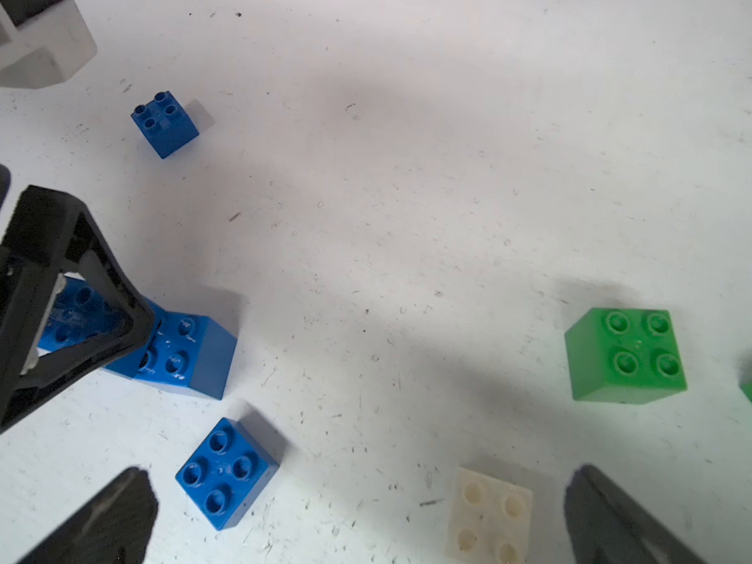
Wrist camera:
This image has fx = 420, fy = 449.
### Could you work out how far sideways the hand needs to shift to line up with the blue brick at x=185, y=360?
It's 3.2 in to the left.

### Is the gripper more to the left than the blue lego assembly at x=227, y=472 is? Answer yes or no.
no

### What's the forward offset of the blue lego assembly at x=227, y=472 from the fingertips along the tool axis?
Still 2.6 in.

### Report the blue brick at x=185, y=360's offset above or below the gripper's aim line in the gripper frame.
The gripper's vertical error to the blue brick at x=185, y=360, expressed in its own frame, is 1.7 in down.

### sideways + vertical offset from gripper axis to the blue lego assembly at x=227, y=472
Shift 2.4 in to the left and 3.3 in down.

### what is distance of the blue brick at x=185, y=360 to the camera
Roughly 7.7 in.

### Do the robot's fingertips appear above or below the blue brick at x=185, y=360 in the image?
In the image, the robot's fingertips are below the blue brick at x=185, y=360.

